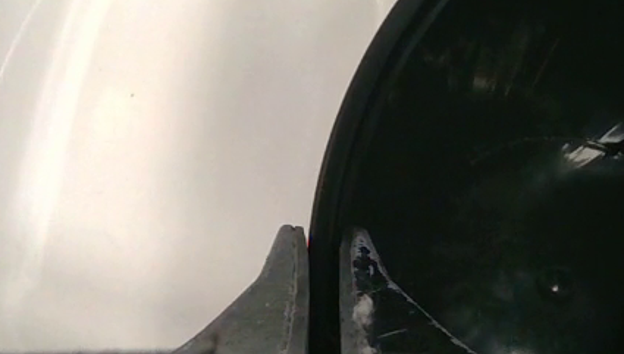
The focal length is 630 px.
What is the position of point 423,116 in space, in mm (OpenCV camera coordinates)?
(29, -16, 163)

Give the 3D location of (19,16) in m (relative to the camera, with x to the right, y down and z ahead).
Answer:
(-0.192, -0.105, 0.417)

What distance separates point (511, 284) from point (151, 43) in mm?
324

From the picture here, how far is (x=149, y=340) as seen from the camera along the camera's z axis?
41.4 cm

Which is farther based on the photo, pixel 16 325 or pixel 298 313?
pixel 16 325

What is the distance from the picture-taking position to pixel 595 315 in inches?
7.99

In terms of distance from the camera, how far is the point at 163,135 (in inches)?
16.97

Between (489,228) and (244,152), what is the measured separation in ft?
0.811

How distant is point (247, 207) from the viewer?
41.7 centimetres

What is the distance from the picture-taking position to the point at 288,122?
42.1 cm

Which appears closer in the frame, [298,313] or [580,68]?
[298,313]

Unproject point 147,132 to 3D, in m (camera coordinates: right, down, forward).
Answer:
(-0.112, -0.030, 0.433)

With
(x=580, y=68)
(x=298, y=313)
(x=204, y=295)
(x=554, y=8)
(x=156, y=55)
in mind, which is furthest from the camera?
(x=156, y=55)

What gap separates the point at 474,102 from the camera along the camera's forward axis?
0.578ft

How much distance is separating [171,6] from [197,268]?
0.599 ft

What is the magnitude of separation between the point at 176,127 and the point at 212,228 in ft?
0.241

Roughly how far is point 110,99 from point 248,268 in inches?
6.00

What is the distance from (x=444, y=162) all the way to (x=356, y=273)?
0.081m

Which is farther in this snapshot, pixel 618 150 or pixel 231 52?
pixel 231 52

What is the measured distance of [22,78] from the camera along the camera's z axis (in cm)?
42.7

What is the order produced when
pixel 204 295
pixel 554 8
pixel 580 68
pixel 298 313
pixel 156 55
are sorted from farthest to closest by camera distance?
pixel 156 55
pixel 204 295
pixel 580 68
pixel 554 8
pixel 298 313

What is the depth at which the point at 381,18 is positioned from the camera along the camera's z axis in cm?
41.3

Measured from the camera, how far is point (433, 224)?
0.189m
